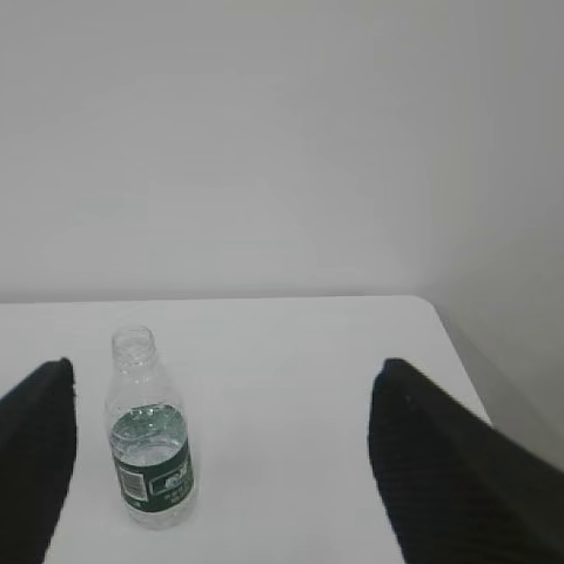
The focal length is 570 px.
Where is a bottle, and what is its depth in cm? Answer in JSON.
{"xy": [146, 425], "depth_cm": 41.0}
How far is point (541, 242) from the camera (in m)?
0.673
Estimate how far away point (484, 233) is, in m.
0.670
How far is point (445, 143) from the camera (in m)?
0.610
